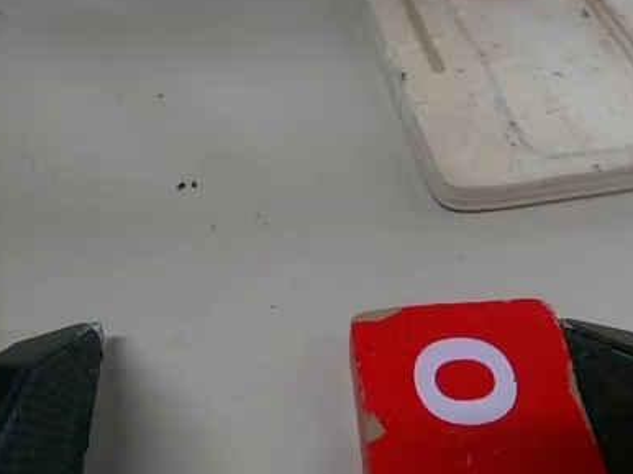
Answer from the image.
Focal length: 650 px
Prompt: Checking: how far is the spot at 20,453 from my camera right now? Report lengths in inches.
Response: Roughly 2.5 inches.

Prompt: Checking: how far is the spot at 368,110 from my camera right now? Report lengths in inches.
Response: Roughly 5.4 inches.

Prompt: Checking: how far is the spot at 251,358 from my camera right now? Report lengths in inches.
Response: Roughly 4.0 inches.

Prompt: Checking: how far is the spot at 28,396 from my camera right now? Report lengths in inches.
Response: Roughly 2.7 inches.

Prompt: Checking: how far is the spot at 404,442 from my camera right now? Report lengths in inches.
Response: Roughly 3.3 inches.

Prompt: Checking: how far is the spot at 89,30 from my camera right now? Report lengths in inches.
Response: Roughly 6.1 inches.

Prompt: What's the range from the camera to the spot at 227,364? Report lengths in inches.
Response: Close to 3.9 inches.

